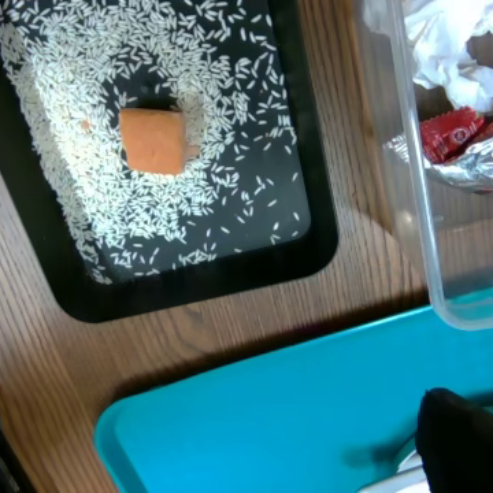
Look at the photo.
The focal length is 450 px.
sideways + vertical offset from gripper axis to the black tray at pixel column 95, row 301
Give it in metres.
left 0.079 and down 0.100
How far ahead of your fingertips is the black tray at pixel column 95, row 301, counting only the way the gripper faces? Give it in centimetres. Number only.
19.4
